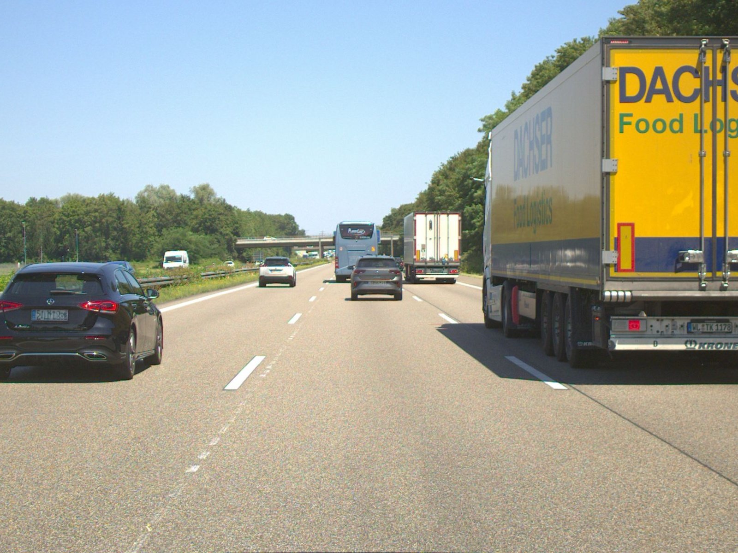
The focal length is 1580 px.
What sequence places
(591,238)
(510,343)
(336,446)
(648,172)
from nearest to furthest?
(336,446)
(648,172)
(591,238)
(510,343)

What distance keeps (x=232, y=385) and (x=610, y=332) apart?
15.3ft

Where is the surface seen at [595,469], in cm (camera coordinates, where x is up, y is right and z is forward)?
(-137, 161, 1130)

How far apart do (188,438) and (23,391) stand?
15.4ft

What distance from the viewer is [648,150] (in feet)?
54.8

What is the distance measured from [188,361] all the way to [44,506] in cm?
1284

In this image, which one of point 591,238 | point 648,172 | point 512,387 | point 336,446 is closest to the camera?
point 336,446

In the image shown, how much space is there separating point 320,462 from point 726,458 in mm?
3054

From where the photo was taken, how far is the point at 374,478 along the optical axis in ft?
36.1

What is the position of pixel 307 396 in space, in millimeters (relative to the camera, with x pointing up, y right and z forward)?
(-1295, -669, 17127)

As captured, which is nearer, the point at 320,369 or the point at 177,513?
the point at 177,513

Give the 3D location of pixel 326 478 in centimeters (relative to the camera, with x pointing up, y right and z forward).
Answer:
(-139, -30, 1099)

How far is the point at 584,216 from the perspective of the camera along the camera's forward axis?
20628 millimetres

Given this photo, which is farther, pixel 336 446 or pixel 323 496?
pixel 336 446

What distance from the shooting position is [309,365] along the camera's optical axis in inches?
856

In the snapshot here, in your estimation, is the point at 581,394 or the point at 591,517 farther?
the point at 581,394

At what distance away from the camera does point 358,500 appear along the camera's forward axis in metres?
10.0

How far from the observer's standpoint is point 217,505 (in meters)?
9.67

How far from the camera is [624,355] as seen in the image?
19607 millimetres

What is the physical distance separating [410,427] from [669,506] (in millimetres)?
4767

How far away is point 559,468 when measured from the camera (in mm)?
11433

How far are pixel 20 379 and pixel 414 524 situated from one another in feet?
37.3

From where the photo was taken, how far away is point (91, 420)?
47.9 feet
